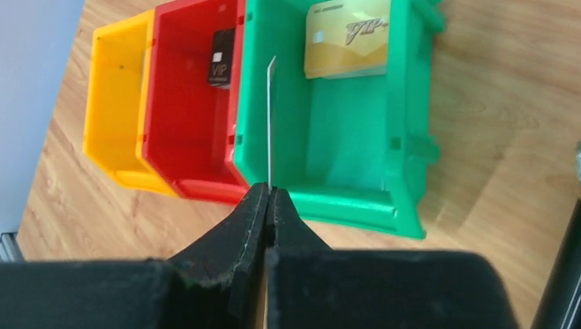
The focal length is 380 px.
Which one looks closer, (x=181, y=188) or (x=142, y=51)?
(x=181, y=188)

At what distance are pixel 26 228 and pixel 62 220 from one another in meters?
0.15

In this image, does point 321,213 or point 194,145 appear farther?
point 194,145

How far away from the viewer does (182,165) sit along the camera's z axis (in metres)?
0.37

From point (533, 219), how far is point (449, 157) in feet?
0.20

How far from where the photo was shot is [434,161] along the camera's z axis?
0.815 ft

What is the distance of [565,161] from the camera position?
221mm

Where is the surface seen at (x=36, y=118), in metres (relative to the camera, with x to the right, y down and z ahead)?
(-0.477, -0.086, 0.696)

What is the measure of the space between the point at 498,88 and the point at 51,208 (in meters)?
0.69

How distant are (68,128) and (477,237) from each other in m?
0.62

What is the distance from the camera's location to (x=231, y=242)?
0.297 ft

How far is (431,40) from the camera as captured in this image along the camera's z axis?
0.26 meters

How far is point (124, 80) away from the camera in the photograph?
43.8cm

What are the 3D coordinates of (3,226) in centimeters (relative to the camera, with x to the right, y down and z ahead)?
(-58.7, 12.6, 76.4)

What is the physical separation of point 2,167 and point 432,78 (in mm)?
779

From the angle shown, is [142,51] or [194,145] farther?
[142,51]

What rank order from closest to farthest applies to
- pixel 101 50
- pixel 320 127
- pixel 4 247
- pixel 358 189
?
pixel 358 189, pixel 320 127, pixel 101 50, pixel 4 247

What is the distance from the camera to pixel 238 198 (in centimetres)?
32.4

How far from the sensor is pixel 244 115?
0.26 metres

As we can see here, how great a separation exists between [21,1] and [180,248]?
0.50 metres

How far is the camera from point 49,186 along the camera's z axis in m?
0.65

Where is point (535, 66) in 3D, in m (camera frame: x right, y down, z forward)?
(0.151, -0.060, 0.231)

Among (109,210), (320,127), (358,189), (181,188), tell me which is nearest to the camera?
(358,189)
